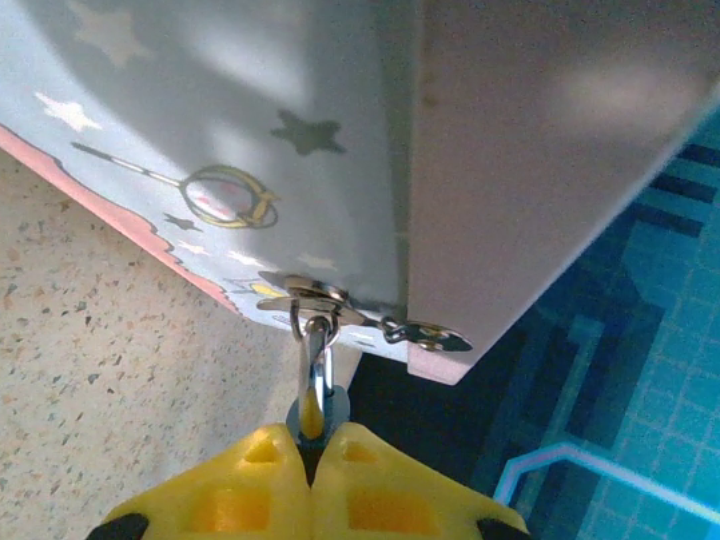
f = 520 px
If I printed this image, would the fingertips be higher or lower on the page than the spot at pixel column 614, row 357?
Lower.
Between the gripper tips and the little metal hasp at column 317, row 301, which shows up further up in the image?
The little metal hasp at column 317, row 301.
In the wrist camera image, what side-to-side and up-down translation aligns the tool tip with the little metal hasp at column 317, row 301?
Right: 0.1 cm / up: 1.7 cm.
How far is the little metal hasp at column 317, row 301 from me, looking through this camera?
10.8 cm.
